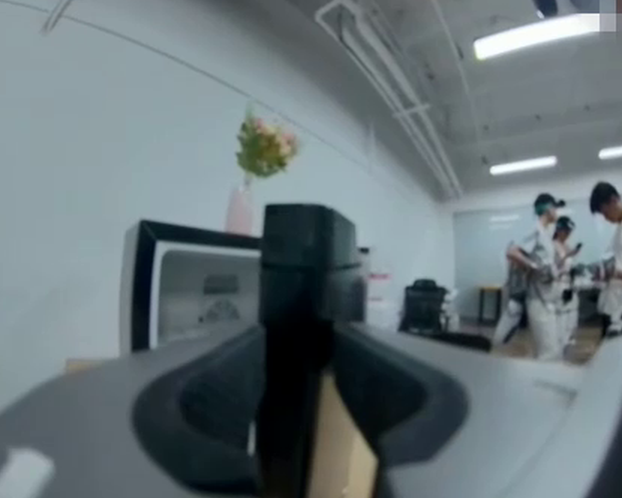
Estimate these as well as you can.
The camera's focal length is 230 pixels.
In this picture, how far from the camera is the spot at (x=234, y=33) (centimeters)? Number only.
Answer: 104.2
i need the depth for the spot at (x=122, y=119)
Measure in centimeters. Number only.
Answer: 66.5
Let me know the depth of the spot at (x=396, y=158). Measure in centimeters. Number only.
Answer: 296.7
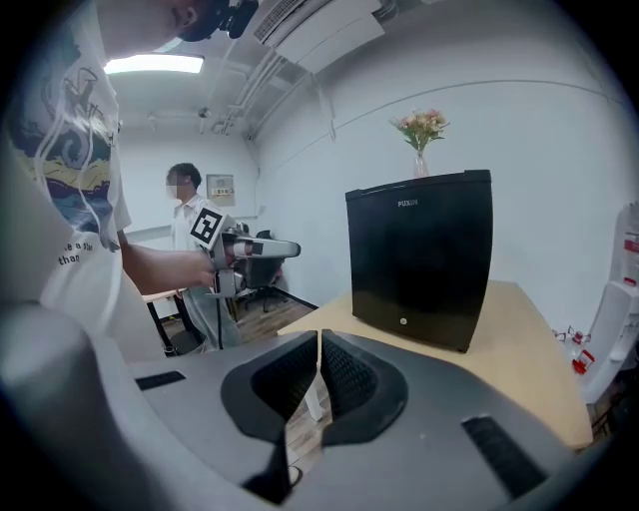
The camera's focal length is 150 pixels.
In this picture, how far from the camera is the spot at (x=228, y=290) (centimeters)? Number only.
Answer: 22.5
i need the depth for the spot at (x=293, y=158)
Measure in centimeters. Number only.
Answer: 180.8
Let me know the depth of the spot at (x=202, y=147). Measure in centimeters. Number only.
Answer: 180.9
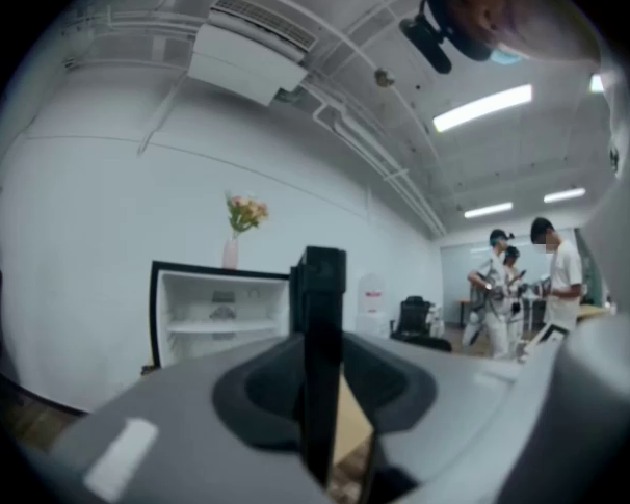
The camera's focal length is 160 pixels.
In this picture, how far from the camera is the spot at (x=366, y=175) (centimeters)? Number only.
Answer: 254.1
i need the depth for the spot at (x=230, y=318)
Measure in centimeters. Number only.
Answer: 55.2
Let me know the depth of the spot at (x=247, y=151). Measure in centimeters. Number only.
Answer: 128.6
